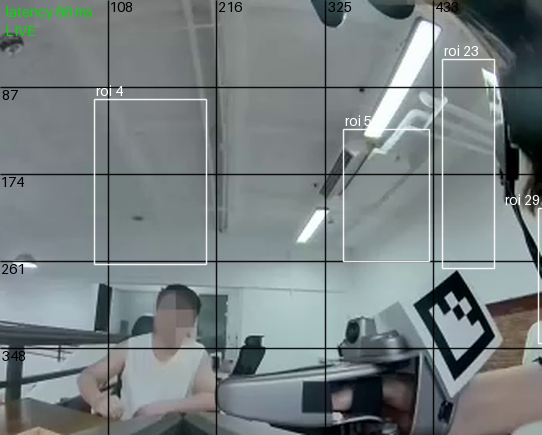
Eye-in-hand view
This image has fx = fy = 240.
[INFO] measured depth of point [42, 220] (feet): 12.2
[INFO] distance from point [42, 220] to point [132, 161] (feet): 9.1
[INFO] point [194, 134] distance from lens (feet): 10.3
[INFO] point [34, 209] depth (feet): 11.1
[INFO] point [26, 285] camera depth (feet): 12.0
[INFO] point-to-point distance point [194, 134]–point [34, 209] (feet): 11.5
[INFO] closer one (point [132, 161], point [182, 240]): point [132, 161]
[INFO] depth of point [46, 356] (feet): 11.1
